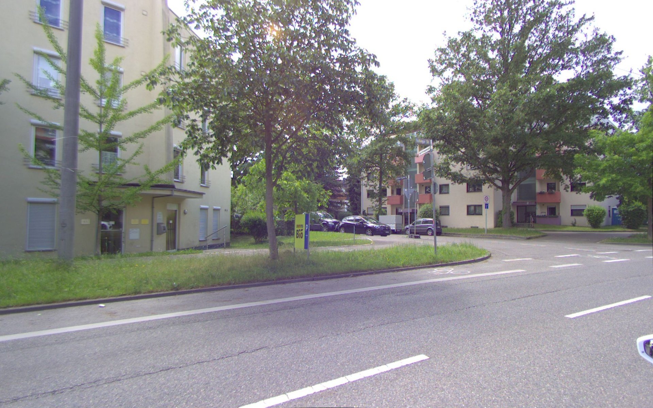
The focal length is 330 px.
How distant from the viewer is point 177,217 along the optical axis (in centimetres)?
1850

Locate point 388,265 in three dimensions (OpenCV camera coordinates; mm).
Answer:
(1752, 1659, 9840)

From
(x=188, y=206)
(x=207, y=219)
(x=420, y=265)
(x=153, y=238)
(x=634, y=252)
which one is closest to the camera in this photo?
(x=420, y=265)

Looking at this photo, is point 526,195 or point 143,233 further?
point 526,195

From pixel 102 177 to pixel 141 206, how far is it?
13.3 feet

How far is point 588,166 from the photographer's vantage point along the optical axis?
22690 mm

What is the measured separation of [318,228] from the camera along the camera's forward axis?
26305mm

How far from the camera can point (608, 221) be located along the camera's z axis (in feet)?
124

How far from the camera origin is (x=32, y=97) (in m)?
13.7

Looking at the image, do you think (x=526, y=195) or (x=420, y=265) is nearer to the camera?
(x=420, y=265)

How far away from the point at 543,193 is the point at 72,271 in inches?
1770

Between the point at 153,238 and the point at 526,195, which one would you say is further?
the point at 526,195

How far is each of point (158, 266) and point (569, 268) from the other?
11490mm

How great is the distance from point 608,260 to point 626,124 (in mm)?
16484

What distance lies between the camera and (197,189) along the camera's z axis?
20282 millimetres

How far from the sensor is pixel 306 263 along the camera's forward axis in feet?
30.1

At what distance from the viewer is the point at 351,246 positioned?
13711 millimetres

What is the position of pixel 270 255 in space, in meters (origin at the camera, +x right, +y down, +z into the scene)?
(-1.64, 1.32, 9.33)

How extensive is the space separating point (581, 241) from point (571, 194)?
2341 centimetres

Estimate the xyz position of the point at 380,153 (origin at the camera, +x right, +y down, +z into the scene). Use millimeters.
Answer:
(6299, -6213, 41024)

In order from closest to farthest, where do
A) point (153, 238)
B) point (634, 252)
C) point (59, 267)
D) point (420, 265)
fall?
point (59, 267), point (420, 265), point (634, 252), point (153, 238)

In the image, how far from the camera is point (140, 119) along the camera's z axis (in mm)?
16056

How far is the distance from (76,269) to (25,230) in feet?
30.5
